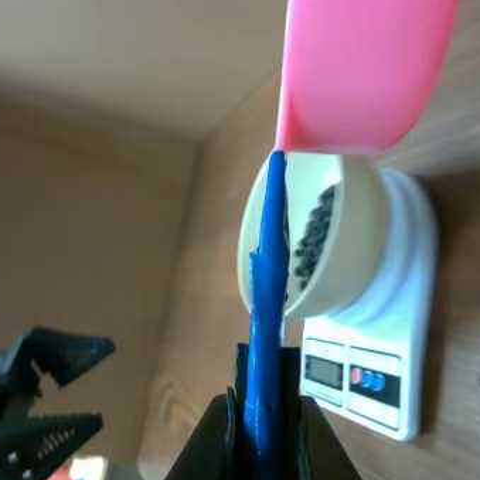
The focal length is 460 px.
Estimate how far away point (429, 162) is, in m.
0.387
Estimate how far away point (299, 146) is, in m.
0.125
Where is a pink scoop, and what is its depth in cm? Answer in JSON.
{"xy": [364, 40], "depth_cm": 11.1}
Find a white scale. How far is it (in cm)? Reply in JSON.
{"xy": [364, 343], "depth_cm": 38.0}
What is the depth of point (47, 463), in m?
0.342
